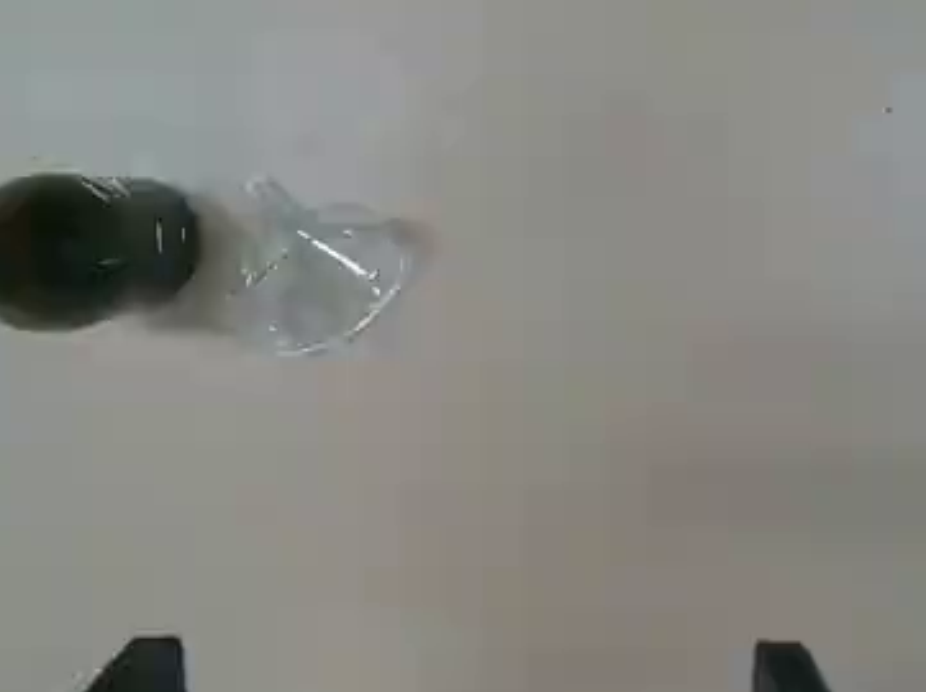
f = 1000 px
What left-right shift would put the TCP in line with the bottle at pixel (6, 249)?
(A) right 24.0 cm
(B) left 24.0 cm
B
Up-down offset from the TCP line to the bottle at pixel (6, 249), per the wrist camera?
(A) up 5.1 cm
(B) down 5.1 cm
A
